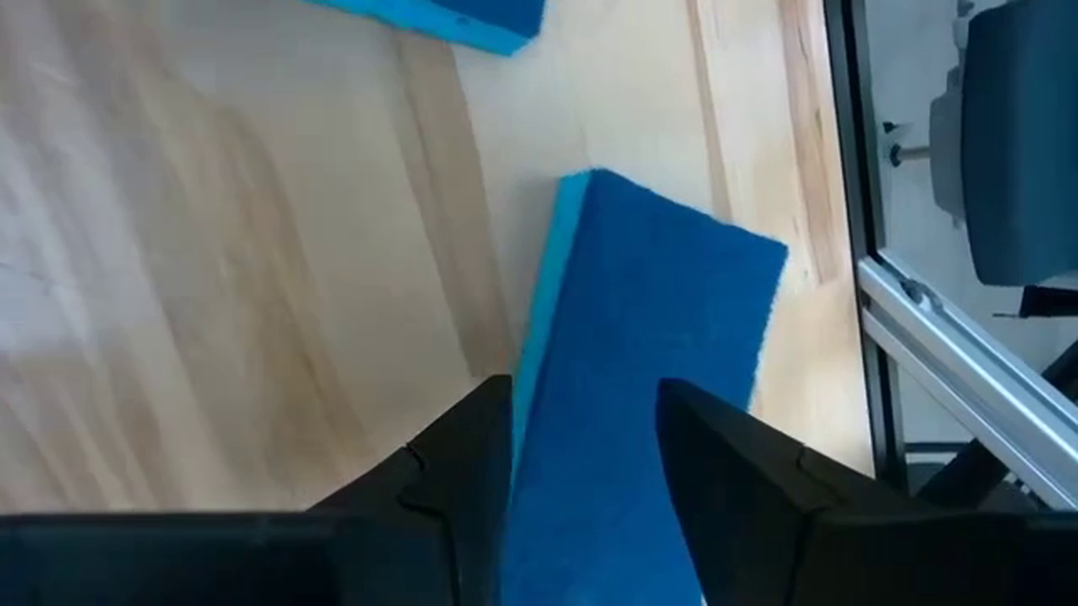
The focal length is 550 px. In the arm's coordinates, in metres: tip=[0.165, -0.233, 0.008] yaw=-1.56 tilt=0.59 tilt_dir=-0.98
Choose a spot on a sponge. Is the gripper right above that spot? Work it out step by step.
Sponge: at (657, 322)
Spot straight below the gripper: (576, 397)
Gap right in the picture ~ 0.020 m
Gap up in the picture ~ 0.015 m
Picture right, in the arm's axes = (cos(yaw), sin(yaw)) = (cos(-1.56), sin(-1.56)) = (0.011, -1.000)
Picture up, in the arm's axes = (-sin(yaw), cos(yaw)) = (1.000, 0.011)
Move = gap right * picture right + gap up * picture up = 0.020 * (0.011, -1.000) + 0.015 * (1.000, 0.011) = (0.015, -0.020) m
Target = tip + move = (0.165, -0.233) + (0.015, -0.020) = (0.180, -0.253) m
Distance to move = sqrt(0.015**2 + (-0.020)**2) = 0.025 m
Lined up (within 0.02 m)? 0.025 >= 0.02, so no
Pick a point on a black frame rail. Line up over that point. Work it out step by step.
Black frame rail: at (854, 135)
Spot straight below the gripper: (576, 397)
Gap right in the picture ~ 0.118 m
Gap up in the picture ~ 0.073 m
Picture right, in the arm's axes = (cos(yaw), sin(yaw)) = (cos(-1.56), sin(-1.56)) = (0.011, -1.000)
Picture up, in the arm's axes = (-sin(yaw), cos(yaw)) = (1.000, 0.011)
Move = gap right * picture right + gap up * picture up = 0.118 * (0.011, -1.000) + 0.073 * (1.000, 0.011) = (0.074, -0.117) m
Target = tip + move = (0.165, -0.233) + (0.074, -0.117) = (0.239, -0.350) m
Distance to move = sqrt(0.074**2 + (-0.117)**2) = 0.138 m
Lined up before moving (within 0.02 m)? 0.138 >= 0.02, so no
